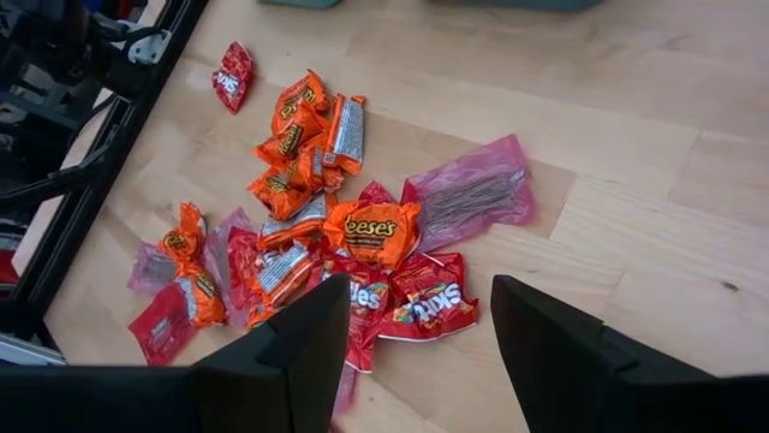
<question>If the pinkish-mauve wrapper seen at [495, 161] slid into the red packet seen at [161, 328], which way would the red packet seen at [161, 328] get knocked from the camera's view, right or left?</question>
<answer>Left.</answer>
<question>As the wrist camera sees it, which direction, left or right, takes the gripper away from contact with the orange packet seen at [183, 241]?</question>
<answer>Right.</answer>
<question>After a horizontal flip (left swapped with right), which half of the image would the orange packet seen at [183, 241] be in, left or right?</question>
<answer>Right.</answer>
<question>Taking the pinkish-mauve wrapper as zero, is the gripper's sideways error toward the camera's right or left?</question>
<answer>Left.</answer>
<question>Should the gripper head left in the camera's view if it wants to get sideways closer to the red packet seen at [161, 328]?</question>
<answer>Yes.</answer>
